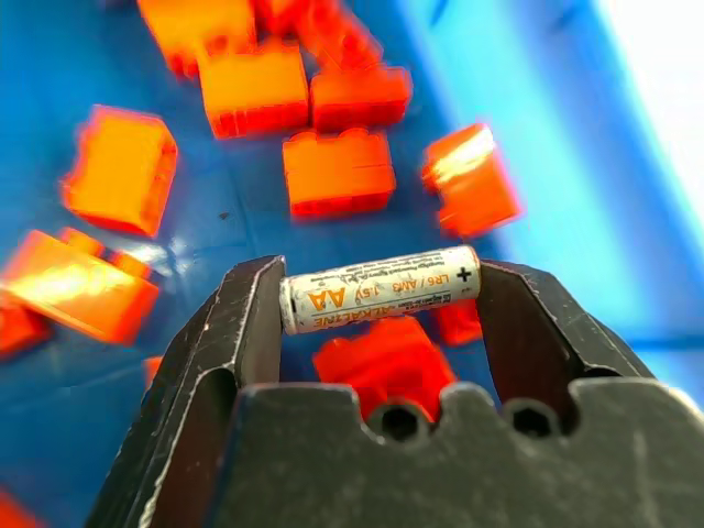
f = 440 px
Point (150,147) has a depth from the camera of 5 inches.
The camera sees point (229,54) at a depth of 6 inches.
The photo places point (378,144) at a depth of 5 inches.
